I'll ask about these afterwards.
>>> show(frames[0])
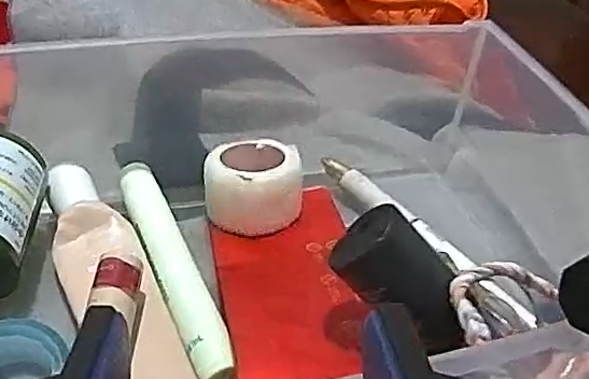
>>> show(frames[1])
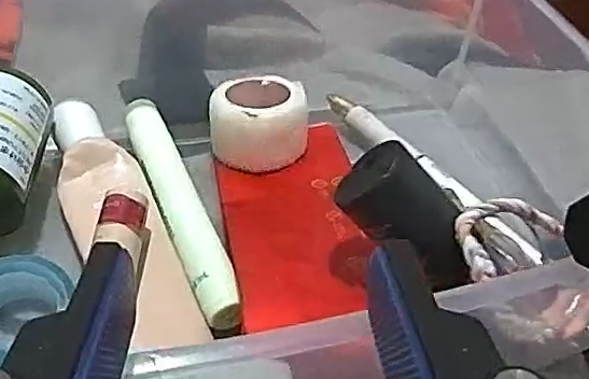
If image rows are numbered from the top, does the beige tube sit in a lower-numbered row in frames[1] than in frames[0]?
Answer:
yes
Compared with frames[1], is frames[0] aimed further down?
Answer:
no
